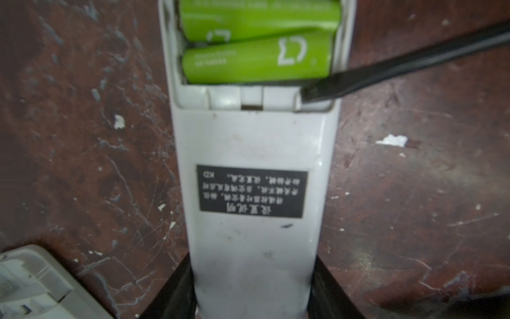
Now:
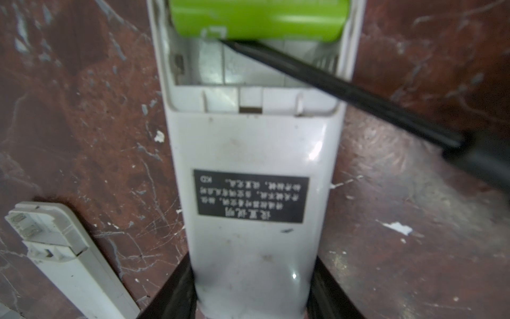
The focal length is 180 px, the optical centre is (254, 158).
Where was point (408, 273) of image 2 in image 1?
[420, 193]
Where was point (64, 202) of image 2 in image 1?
[35, 242]
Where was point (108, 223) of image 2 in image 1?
[90, 252]
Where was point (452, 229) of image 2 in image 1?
[446, 121]
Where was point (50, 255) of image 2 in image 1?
[28, 311]
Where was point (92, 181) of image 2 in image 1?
[60, 204]
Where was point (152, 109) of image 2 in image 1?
[104, 91]
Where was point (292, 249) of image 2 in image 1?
moved
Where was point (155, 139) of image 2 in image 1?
[115, 126]
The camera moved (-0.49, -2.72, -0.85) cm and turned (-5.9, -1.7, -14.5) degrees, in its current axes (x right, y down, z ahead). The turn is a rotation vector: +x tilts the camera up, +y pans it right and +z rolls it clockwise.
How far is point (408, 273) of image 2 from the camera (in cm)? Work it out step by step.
Same point in image 1: (420, 193)
Lens distortion: small, but non-square pixels can throw off triangulation
Estimated depth ≈ 8.5 cm
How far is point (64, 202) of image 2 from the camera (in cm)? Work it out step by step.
Same point in image 1: (35, 242)
Lens distortion: small, but non-square pixels can throw off triangulation
Estimated depth ≈ 12.9 cm
